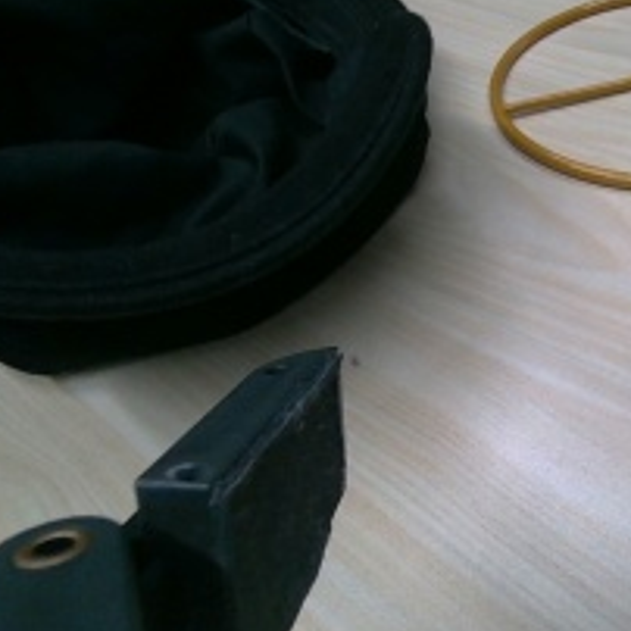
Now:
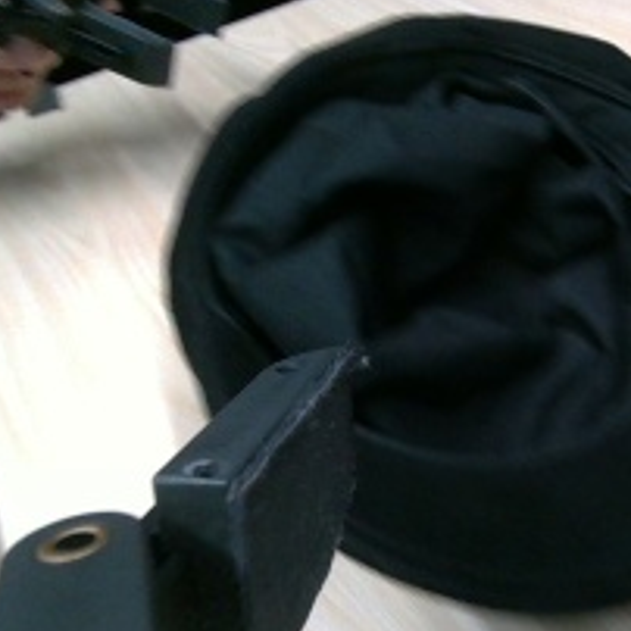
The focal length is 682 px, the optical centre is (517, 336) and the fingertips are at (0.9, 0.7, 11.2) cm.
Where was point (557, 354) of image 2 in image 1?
[219, 177]
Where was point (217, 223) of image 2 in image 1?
out of view
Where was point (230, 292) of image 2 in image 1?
out of view
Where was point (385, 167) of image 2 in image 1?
out of view
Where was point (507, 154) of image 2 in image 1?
out of view
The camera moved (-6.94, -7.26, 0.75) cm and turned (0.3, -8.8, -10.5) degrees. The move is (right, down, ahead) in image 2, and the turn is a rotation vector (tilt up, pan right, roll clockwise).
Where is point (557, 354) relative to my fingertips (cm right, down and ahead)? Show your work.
Same point in image 1: (219, 177)
Lens distortion: small
With the camera's turn undone = (219, 177) rotated by (-0.3, 8.8, 10.5) degrees = (368, 149)
Parallax in y = 149 - 354 = -205 px
Pixels from centre = 149 - 336 = -187 px
Depth = (focal length * move down - pixels from centre * move ahead) / parallax = (682 * (-7.26) - (-187) * 0.75) / (-205) = (-4951.32 - (-140.25)) / (-205) = -4811.07 / (-205) = 23.5 cm
Right of the camera = (x - centre x) * depth / focal length = (557 - 517) * 23.5 / 682 = 1.4 cm
Down from the camera = (y - centre y) * depth / focal length = (354 - 336) * 23.5 / 682 = 0.6 cm
From the fingertips = (right, down, depth) - fingertips = (1.4, 0.6, 23.5) - (0.9, 0.7, 11.2) = (0.5, -0.1, 12.3) cm
If I closed now, would that point be between the fingertips? no
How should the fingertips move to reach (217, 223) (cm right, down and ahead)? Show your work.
Same point in image 1: out of view, so can't triangulate
Depth ≈ 21.9 cm
Right of the camera = (x - centre x) * depth / focal length = (217 - 517) * 21.9 / 682 = -9.6 cm
Down from the camera = (y - centre y) * depth / focal length = (223 - 336) * 21.9 / 682 = -3.6 cm
From the fingertips = (right, down, depth) - fingertips = (-9.6, -3.6, 21.9) - (0.9, 0.7, 11.2) = (-10.5, -4.3, 10.7) cm
If I closed now, would that point be between the fingertips? no
